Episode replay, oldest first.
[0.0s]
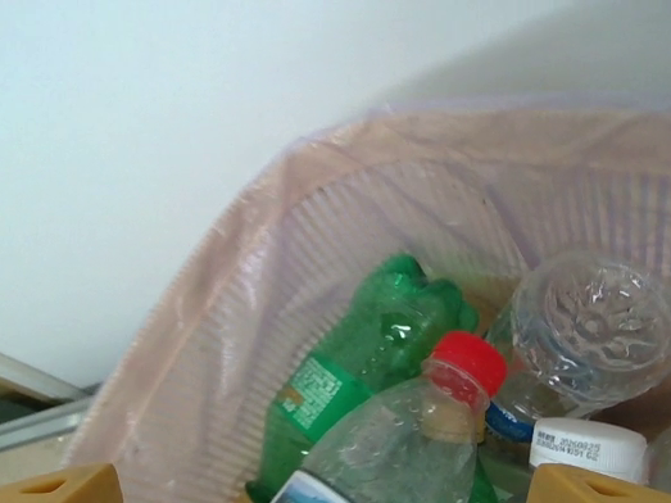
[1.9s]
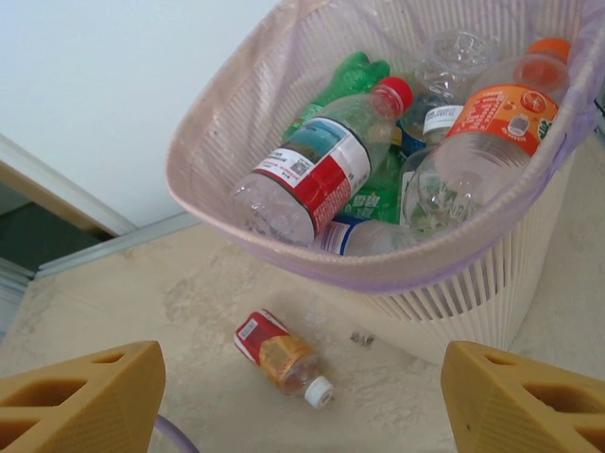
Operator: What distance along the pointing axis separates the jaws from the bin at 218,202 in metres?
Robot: approx. 0.193 m
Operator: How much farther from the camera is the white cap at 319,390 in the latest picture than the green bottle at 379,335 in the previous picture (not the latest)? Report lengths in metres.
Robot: 0.155 m
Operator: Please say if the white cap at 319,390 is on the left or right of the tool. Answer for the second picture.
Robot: right
